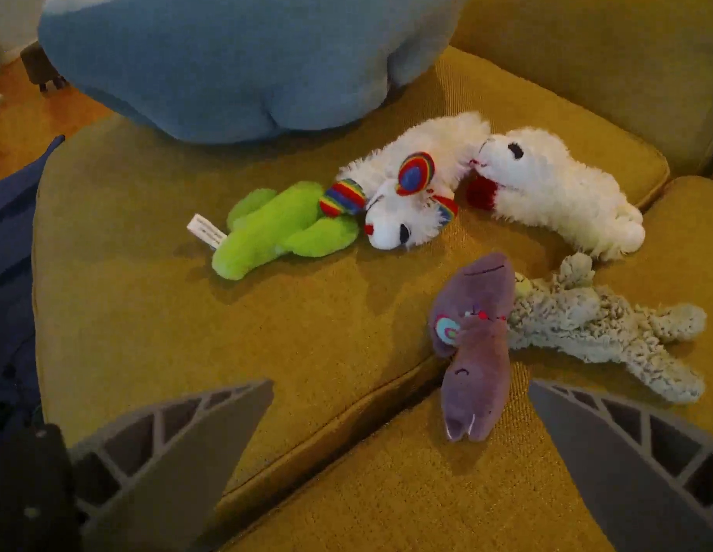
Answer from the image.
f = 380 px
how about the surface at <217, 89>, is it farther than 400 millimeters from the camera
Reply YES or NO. NO.
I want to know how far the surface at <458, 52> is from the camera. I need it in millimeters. 566 millimeters.
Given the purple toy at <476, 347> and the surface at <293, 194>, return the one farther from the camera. The surface at <293, 194>.
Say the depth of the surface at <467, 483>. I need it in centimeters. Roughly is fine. 19 centimeters.
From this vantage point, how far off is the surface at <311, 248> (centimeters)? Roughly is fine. 28 centimeters.
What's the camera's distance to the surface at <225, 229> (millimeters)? 322 millimeters.
